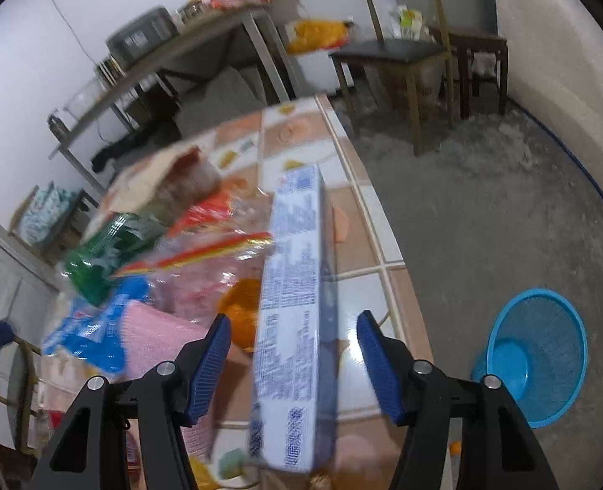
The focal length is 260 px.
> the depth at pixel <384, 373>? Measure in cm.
7.6
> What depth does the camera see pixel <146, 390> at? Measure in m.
0.056
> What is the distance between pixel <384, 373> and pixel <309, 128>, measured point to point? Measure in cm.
33.0
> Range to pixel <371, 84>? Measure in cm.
114.6
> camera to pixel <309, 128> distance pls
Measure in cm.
33.4
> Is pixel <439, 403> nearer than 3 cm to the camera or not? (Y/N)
N
